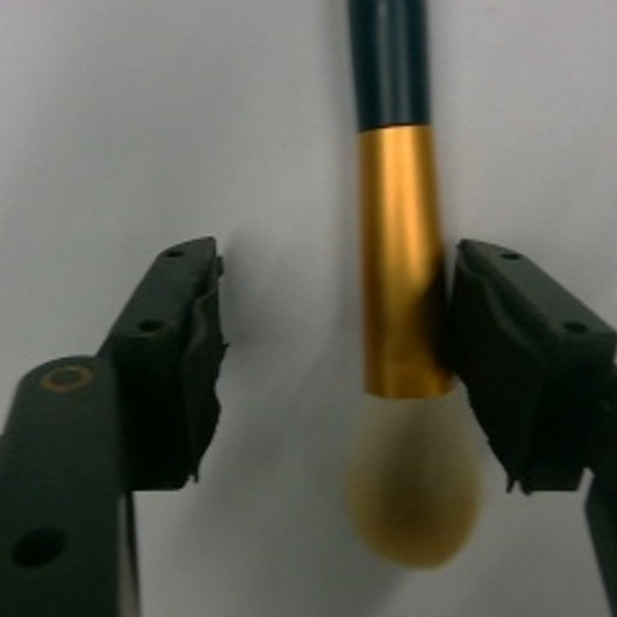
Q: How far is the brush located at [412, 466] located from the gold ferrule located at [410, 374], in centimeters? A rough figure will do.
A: 2 centimeters.
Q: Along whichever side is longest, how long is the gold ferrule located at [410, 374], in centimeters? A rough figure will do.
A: 4 centimeters.
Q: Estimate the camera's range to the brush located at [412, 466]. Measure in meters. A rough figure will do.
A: 0.10 meters.
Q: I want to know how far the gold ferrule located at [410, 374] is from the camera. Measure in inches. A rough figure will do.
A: 4 inches.
